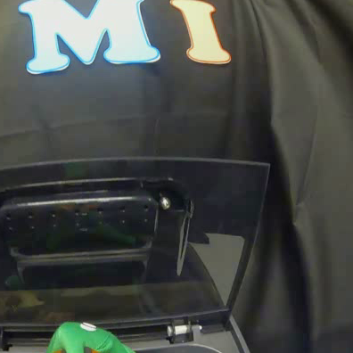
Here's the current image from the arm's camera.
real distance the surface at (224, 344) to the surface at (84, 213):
24 cm
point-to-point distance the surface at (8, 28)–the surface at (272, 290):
122 cm
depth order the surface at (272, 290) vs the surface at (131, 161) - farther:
the surface at (272, 290)
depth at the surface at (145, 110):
81 cm
